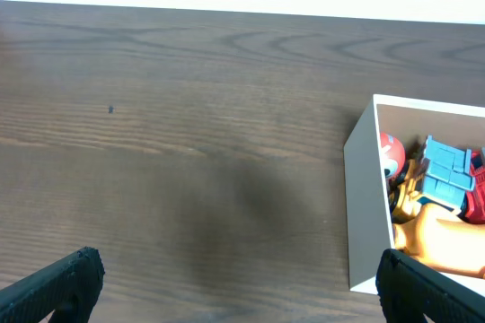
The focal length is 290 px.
**Along the approach vector, what's the offset from the TCP to the yellow toy @ <462, 248>, in cm? Leave out the unit.**
11.6

**Checking alignment with the yellow toy @ <462, 248>: does the arm go left or right?**
right

